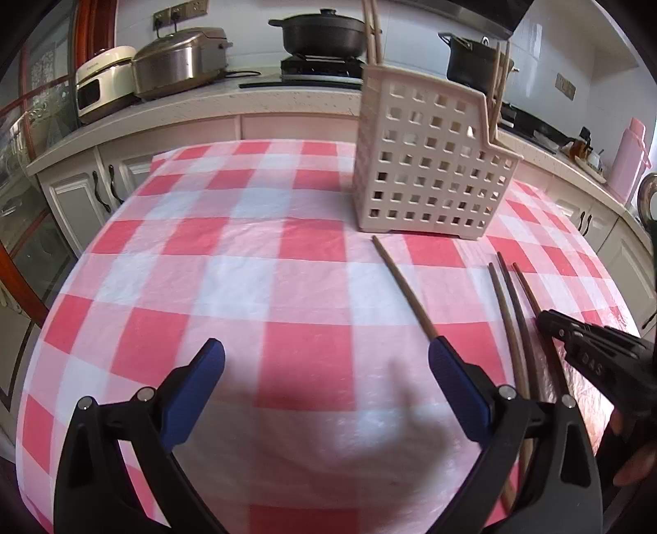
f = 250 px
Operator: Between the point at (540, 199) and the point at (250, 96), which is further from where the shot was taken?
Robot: point at (540, 199)
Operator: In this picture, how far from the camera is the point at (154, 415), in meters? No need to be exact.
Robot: 0.06
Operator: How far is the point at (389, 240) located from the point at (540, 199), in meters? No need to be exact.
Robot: 0.45
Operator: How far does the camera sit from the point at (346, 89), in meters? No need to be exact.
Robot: 0.38
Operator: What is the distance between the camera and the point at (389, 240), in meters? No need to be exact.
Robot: 0.23
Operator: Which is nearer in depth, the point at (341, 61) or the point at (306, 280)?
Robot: point at (306, 280)
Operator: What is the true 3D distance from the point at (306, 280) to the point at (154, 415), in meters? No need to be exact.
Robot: 0.14
